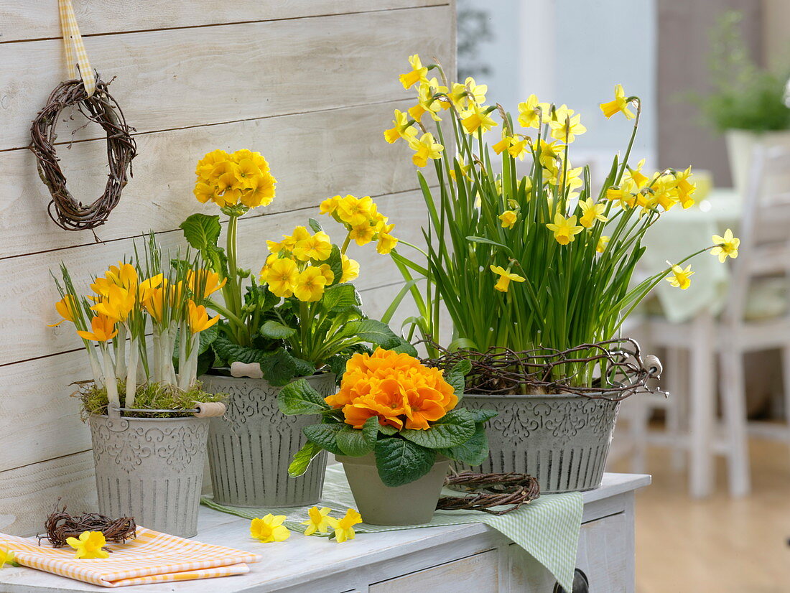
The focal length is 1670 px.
object width the yellow flower cluster at (x=303, y=266) = 0.10 m
dist the embossed metal planter at (x=548, y=438) to the primula green leaf at (x=444, y=431) = 0.17 m
the orange primula flower at (x=392, y=390) real-world length = 0.13 m
the embossed metal planter at (x=548, y=438) observed depth = 1.75 m
depth reading for the primula green leaf at (x=444, y=431) = 1.62 m
